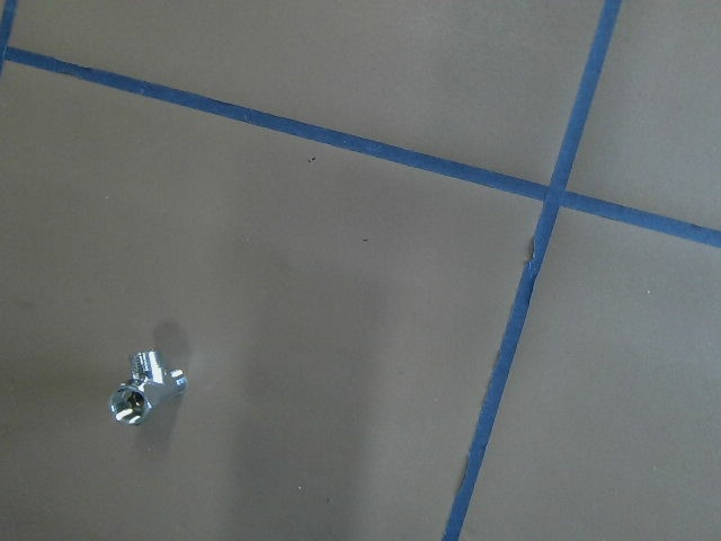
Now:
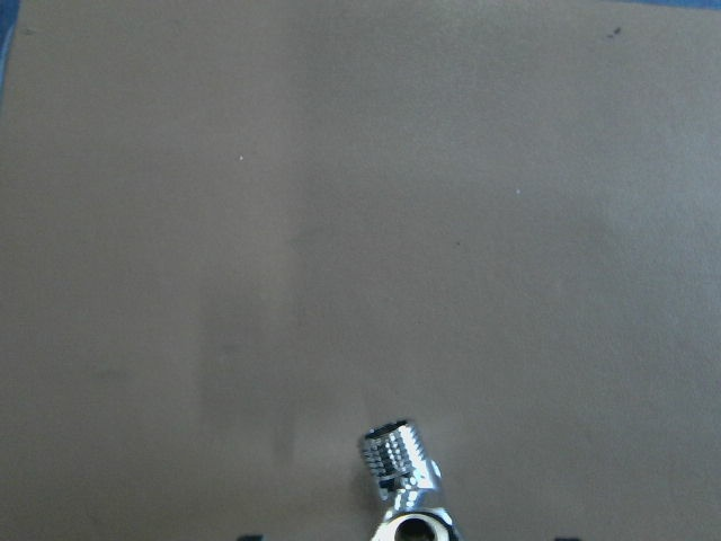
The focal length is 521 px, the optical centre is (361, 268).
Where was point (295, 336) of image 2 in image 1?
[124, 298]
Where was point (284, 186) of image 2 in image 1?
[128, 216]
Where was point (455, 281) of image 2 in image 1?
[209, 282]
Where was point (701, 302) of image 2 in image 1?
[331, 313]
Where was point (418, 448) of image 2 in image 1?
[157, 361]
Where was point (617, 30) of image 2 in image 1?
[314, 159]
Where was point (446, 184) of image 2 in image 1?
[212, 229]
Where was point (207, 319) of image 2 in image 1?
[80, 282]
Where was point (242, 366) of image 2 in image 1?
[95, 310]
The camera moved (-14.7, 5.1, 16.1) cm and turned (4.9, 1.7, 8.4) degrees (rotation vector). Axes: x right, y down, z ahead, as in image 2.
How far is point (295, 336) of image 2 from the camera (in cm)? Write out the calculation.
Same point in image 1: (124, 298)
Lens distortion: small
With the camera's turn undone = (124, 298) rotated by (-4.9, -1.7, -8.4) degrees = (113, 380)
Shift in x = 113 - 295 = -182 px
Pixels from centre = 113 - 361 = -248 px
Depth = (focal length * move right - pixels from centre * move ahead) / shift = (521 * (-14.7) - (-248) * 16.1) / (-182) = (-7658.7 - (-3992.8)) / (-182) = -3665.9 / (-182) = 20.1 cm
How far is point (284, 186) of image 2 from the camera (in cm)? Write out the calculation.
Same point in image 1: (128, 216)
Lens distortion: small
With the camera's turn undone = (128, 216) rotated by (-4.9, -1.7, -8.4) degrees = (108, 296)
Shift in x = 108 - 284 = -176 px
Pixels from centre = 108 - 361 = -253 px
Depth = (focal length * move right - pixels from centre * move ahead) / shift = (521 * (-14.7) - (-253) * 16.1) / (-176) = (-7658.7 - (-4073.3)) / (-176) = -3585.4 / (-176) = 20.4 cm
